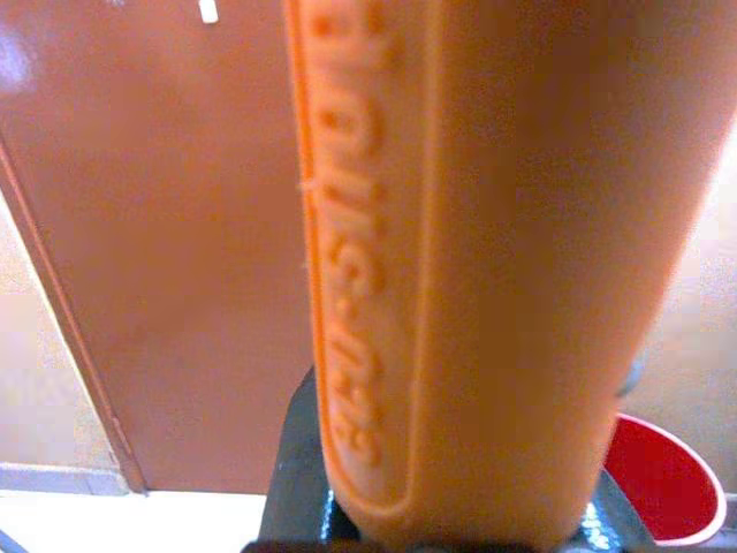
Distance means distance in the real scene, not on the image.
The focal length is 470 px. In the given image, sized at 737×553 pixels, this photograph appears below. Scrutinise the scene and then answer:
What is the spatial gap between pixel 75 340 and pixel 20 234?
0.227m

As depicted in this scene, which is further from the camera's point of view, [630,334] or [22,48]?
[22,48]

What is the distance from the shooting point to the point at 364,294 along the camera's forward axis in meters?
0.058

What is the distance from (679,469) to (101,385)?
108.5 centimetres

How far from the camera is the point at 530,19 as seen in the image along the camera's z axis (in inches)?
1.63

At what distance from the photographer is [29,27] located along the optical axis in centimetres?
68.5

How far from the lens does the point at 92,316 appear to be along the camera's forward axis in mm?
912

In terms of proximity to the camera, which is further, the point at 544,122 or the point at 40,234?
the point at 40,234

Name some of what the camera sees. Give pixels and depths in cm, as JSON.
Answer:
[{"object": "orange grip", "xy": [461, 265], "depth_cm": 5.2}]

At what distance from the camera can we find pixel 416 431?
6.1cm

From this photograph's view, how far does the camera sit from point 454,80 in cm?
4.5

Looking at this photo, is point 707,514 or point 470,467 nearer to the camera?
point 470,467

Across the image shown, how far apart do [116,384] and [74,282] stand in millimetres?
238

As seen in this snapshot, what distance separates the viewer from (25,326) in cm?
95.7

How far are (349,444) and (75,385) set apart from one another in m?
1.162

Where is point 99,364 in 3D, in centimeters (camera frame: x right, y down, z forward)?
(-56.9, 18.0, 96.5)

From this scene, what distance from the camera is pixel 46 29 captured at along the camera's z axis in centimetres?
68.4

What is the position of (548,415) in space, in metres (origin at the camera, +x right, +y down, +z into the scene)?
(0.021, 0.017, 0.057)
